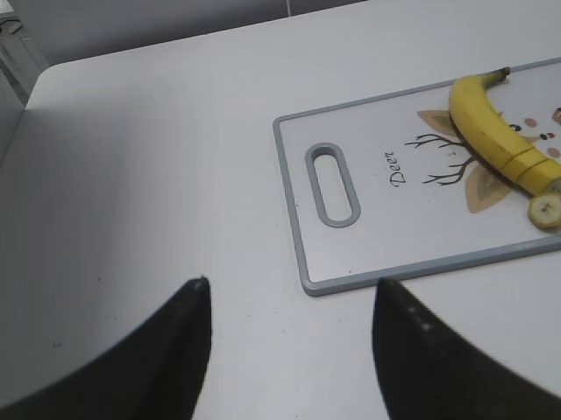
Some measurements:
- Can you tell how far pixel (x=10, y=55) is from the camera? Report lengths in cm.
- Close to 72.6 cm.
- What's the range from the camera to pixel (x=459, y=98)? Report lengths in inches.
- Roughly 16.4 in from the viewpoint.
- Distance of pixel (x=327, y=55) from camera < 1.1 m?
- Yes
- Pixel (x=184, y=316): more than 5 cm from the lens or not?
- Yes
